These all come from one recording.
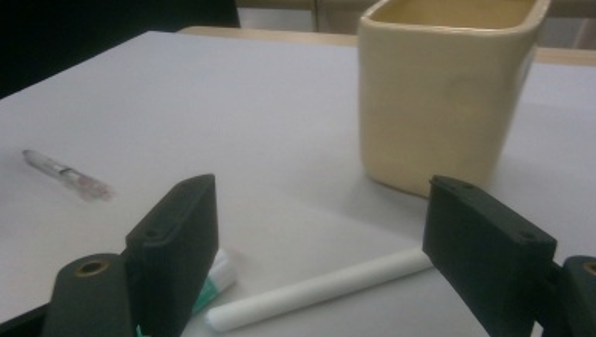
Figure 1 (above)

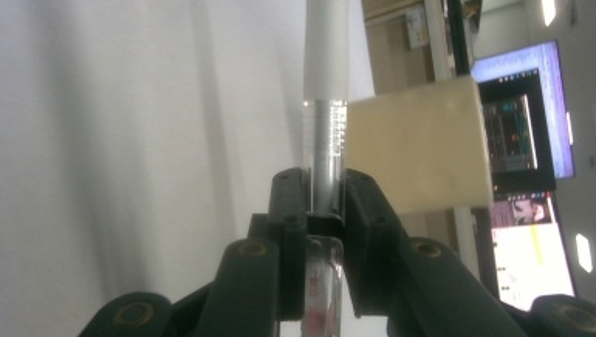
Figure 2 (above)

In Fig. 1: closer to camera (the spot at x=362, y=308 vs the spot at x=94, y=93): spot at x=362, y=308
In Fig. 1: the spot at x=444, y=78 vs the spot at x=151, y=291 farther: spot at x=444, y=78
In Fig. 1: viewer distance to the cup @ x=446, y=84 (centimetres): 16.9
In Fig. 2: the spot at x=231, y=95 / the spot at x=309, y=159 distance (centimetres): 8.6
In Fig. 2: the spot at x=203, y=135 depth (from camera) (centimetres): 14.7
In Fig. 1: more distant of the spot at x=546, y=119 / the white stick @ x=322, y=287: spot at x=546, y=119
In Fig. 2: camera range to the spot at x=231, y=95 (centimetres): 16.8
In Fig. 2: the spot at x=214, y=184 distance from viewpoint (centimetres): 14.8
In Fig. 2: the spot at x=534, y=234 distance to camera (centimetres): 142.5
